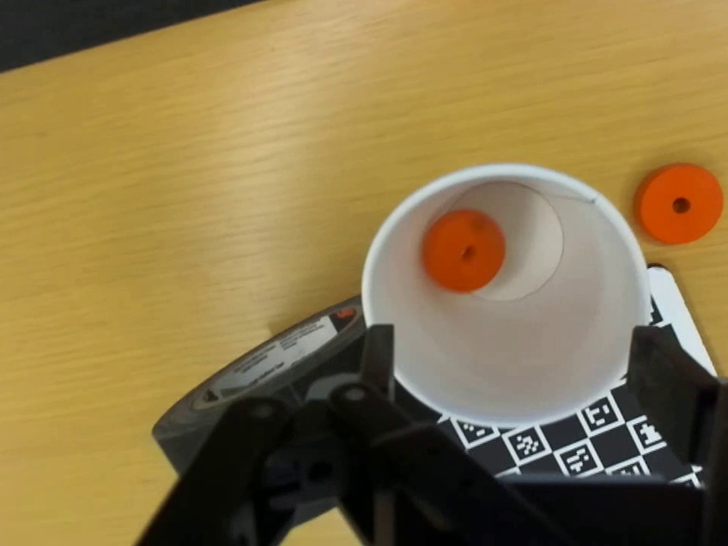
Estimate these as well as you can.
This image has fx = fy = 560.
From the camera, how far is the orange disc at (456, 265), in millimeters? 245 millimeters
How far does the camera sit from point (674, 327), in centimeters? 25.6 centimeters
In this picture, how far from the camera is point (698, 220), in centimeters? 23.8 centimeters
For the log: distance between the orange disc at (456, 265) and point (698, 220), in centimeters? 11.1 centimeters
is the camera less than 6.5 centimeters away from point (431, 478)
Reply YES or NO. NO
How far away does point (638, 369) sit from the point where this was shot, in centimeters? 15.2 centimeters
